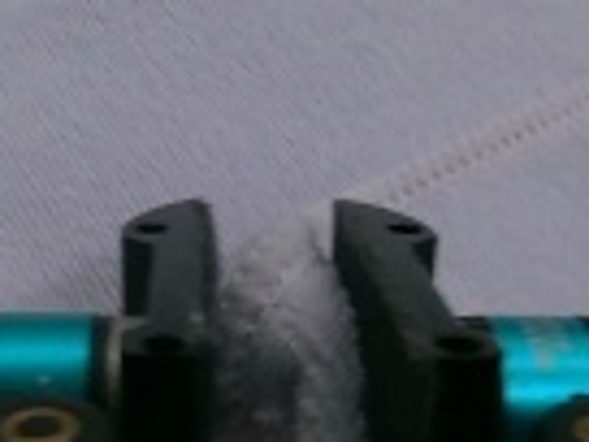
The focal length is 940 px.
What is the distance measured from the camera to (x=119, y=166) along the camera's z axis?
0.121m

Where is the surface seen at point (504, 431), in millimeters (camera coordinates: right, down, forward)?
(17, 17, 80)

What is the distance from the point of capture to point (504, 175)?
5.72 inches

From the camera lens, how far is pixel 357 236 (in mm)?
96

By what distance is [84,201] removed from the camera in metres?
0.115

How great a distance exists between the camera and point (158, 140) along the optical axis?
12.7cm

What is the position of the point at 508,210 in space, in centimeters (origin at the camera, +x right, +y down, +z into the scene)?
(3.0, -0.1, 13.9)

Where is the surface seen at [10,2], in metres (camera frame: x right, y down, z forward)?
(-0.042, -0.032, 0.134)

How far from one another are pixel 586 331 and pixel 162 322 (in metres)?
0.037

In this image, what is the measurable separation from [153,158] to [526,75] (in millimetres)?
74

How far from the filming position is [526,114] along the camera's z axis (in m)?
0.159

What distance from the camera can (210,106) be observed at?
136 mm

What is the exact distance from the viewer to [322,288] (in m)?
0.098

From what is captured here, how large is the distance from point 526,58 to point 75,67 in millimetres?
81

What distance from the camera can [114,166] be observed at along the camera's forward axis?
0.396ft

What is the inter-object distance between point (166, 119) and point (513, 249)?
51 millimetres

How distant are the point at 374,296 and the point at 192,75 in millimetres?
63

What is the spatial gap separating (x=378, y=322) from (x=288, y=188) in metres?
0.046
